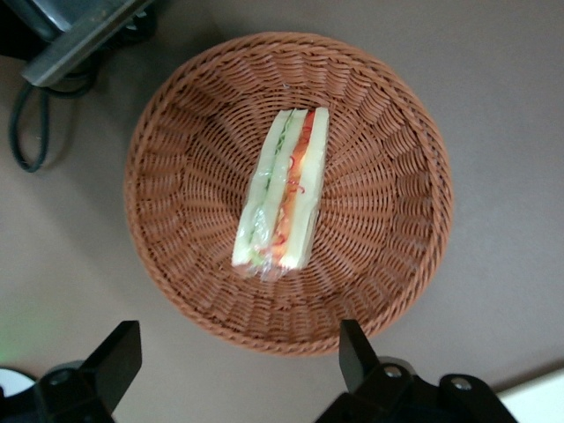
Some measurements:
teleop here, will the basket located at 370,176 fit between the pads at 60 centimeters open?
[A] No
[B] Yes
B
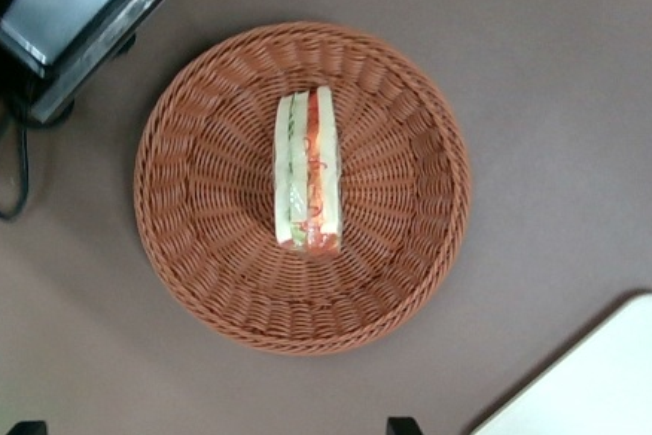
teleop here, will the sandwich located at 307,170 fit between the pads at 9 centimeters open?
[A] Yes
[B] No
A
